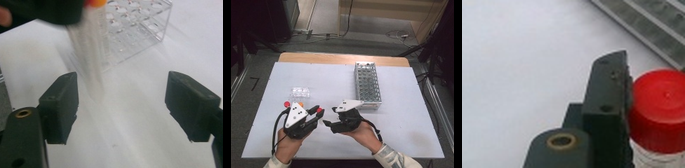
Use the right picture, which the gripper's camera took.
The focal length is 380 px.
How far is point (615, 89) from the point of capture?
0.285ft

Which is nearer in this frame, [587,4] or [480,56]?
[480,56]

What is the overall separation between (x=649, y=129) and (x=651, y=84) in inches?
0.62

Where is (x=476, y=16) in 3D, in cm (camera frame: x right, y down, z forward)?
(-10.3, -7.4, 42.7)

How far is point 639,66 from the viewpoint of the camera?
0.357 m

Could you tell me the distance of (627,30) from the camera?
0.398m

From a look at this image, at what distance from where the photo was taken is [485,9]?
436 mm

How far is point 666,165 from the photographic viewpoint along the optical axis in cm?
10.7

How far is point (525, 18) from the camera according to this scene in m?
0.421

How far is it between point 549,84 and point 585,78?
0.033 m

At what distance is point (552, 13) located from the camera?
0.427m

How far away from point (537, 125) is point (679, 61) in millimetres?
138

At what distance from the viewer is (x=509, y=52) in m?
0.380

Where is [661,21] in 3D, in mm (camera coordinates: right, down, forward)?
(81, -57, 335)

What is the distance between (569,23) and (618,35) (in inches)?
2.20

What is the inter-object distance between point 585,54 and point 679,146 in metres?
0.280

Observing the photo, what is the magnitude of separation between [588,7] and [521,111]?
166 mm

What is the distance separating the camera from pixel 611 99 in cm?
8.2

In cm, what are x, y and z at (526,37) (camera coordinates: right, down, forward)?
(-4.6, -4.8, 39.7)
